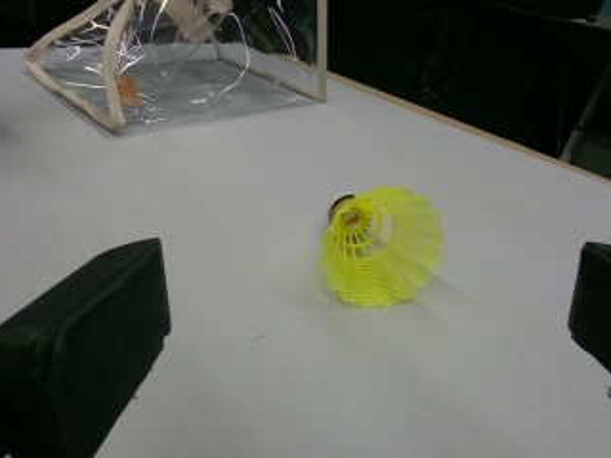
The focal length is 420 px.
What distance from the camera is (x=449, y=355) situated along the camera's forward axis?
0.636ft

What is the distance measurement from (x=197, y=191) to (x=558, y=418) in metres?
0.247

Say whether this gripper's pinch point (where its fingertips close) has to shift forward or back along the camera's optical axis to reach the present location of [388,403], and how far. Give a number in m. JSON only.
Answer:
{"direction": "forward", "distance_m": 0.058}

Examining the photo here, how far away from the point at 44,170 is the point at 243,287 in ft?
0.593

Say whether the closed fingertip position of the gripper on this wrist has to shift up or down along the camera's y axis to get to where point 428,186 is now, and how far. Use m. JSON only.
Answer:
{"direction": "up", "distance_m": 0.043}

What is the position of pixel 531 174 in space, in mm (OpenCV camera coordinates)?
(220, -53, 388)

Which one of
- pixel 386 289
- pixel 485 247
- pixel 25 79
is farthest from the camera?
pixel 25 79

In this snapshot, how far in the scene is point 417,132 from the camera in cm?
45.2

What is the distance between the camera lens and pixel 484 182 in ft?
1.183

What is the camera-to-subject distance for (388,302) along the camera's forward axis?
220mm

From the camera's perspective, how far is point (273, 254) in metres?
0.245

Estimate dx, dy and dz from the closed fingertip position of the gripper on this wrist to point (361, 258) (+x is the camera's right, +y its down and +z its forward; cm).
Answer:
(1.7, 1.1, 13.5)

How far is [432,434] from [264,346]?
7.9cm

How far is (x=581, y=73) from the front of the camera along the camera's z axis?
146.1 cm

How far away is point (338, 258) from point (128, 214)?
0.439ft

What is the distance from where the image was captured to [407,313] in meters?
0.215

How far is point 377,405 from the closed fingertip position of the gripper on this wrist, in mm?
89

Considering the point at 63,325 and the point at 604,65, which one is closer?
the point at 63,325

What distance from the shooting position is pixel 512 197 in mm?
343

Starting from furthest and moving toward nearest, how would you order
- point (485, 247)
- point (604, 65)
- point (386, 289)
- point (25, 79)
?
point (604, 65), point (25, 79), point (485, 247), point (386, 289)

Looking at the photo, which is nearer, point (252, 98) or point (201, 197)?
point (201, 197)

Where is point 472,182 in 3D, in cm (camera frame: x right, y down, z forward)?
(14.8, -4.1, 35.8)

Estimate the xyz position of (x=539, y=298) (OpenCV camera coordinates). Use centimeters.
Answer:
(13.9, 4.1, 23.6)

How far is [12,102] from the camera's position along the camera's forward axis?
38.9 cm

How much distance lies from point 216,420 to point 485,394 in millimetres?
115

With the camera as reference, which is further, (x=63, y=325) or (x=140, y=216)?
(x=140, y=216)
